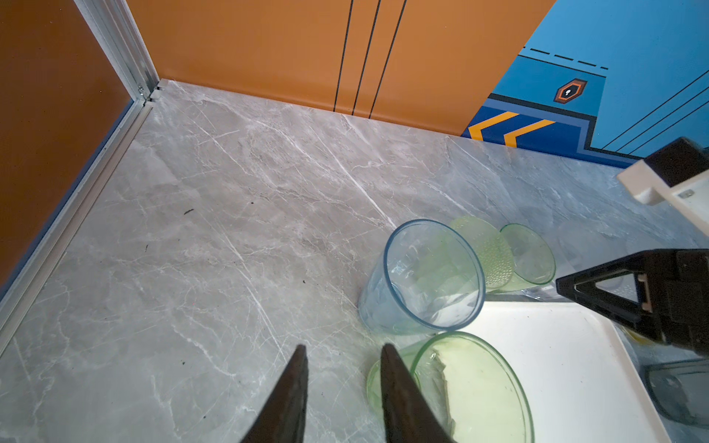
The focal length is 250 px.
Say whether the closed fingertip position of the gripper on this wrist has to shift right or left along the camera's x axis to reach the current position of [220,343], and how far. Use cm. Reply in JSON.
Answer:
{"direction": "left", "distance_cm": 13.1}

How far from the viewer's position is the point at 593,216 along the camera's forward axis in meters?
0.467

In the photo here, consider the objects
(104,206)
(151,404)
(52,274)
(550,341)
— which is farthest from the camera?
(550,341)

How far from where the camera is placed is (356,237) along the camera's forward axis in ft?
1.155

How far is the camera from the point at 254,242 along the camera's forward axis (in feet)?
1.053

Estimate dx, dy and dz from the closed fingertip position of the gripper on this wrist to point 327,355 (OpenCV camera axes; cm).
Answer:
(-2.0, 9.3, 18.2)

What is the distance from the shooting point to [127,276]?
10.87 inches

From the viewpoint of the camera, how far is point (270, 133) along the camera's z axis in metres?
0.412

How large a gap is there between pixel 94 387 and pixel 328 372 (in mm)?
217

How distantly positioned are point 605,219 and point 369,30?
538 millimetres

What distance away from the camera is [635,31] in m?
0.372

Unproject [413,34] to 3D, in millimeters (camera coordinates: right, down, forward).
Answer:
(104, -263, 383)

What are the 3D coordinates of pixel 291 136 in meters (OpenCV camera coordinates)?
(-0.091, -0.127, 0.418)

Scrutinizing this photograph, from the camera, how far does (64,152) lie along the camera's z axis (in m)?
0.325

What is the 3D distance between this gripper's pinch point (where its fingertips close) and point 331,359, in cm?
20.6

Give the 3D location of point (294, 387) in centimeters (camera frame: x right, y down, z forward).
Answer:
(-1.5, 4.6, 7.2)

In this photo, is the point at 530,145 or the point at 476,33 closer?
the point at 476,33

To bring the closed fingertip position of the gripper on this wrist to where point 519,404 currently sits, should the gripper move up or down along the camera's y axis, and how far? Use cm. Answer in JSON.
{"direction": "down", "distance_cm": 6.2}

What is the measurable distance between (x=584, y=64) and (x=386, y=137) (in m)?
0.339

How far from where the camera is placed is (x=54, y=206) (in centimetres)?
30.9

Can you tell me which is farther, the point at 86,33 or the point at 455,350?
the point at 86,33

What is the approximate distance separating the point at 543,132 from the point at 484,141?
13.4cm

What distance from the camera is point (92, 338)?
0.804 feet

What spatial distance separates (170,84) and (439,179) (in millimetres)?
486

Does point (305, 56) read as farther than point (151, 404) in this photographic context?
Yes

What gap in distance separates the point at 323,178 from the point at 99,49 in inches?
14.68

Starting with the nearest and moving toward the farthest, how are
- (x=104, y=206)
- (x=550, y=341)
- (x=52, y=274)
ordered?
(x=52, y=274)
(x=104, y=206)
(x=550, y=341)
